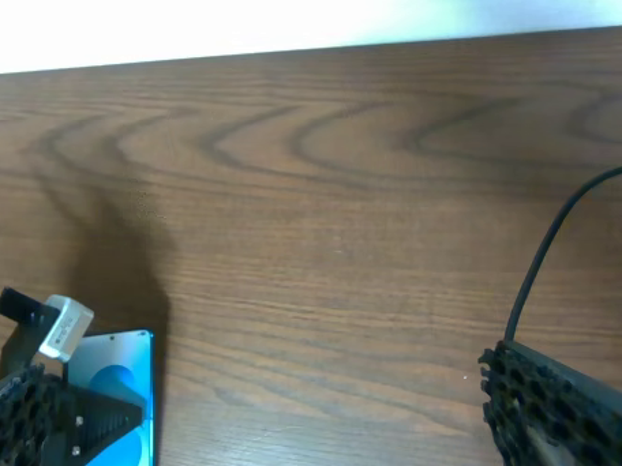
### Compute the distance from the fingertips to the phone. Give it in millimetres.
302 mm.

